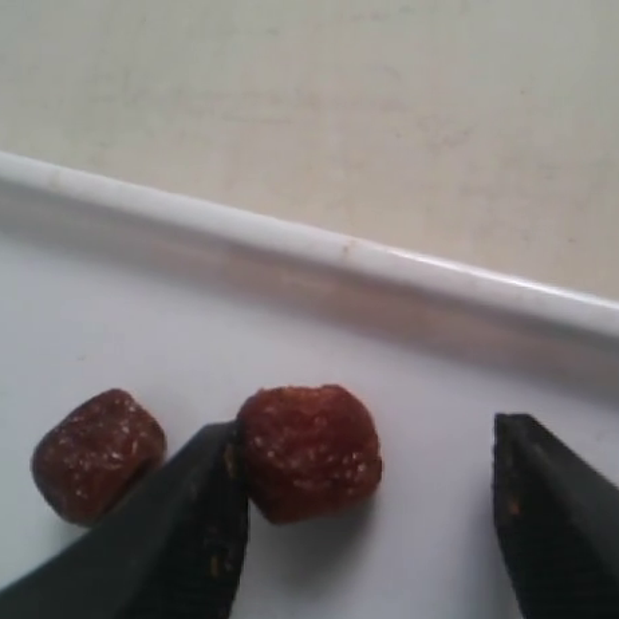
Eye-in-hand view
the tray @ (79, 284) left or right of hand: Left
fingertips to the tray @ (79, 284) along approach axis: 0.044 meters
